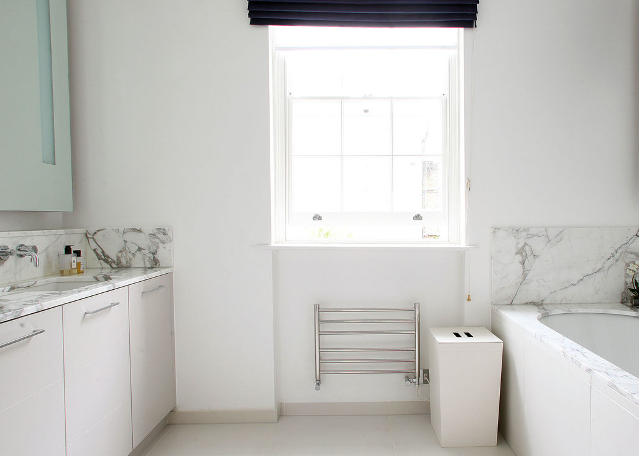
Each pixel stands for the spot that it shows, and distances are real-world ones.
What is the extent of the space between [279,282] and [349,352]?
1.79ft

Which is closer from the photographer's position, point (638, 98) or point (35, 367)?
point (35, 367)

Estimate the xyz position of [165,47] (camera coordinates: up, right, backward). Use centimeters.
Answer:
(95, -80, -227)

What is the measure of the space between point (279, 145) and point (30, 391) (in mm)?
1548

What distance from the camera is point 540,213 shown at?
212 cm

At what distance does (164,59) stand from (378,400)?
2.17 m

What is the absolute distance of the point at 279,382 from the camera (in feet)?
7.54

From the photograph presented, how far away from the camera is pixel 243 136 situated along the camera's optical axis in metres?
2.24

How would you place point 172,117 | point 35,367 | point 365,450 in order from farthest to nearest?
point 172,117 → point 365,450 → point 35,367

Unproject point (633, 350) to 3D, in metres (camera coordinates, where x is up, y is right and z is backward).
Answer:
(-0.59, 1.51, -1.81)

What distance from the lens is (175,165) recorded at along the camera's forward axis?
89.8 inches

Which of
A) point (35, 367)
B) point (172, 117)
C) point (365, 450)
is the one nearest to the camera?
point (35, 367)

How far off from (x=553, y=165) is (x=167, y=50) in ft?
7.05

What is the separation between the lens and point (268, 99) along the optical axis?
2222 mm

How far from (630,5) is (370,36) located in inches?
55.3

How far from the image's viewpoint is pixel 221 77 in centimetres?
224

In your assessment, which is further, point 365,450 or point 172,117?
point 172,117

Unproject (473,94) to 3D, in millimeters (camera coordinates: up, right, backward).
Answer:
(715, 831, -2131)

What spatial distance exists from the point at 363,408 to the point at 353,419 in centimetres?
8

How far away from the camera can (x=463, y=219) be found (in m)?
2.19

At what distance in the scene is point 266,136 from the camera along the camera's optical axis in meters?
2.22

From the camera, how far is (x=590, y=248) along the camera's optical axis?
2.09 m

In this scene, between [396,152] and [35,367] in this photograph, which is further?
[396,152]
